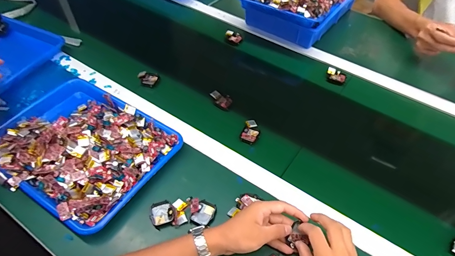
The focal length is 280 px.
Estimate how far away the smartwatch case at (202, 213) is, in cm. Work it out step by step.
Opposite edges: (210, 203), (197, 225)
Real size ≈ 4.6 cm
Apparent size = sqrt((210 - 197)^2 + (225 - 203)^2) = 26 px
Distance from the camera = focal length * real size / apparent size = 280 * 4.6 / 26 = 49.5 cm
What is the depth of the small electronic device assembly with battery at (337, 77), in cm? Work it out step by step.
Opposite edges: (326, 72), (345, 81)
Real size ≈ 5.4 cm
Apparent size = sqrt((345 - 326)^2 + (81 - 72)^2) = 21 px
Distance from the camera = focal length * real size / apparent size = 280 * 5.4 / 21 = 72.0 cm
